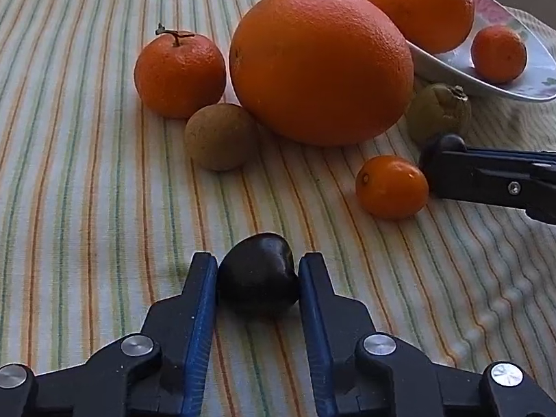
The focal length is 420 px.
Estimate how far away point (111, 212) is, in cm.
13.4
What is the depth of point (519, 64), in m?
0.23
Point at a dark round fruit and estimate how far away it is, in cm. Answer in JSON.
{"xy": [257, 275], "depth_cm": 11.2}
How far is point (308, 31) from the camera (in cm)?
13.8
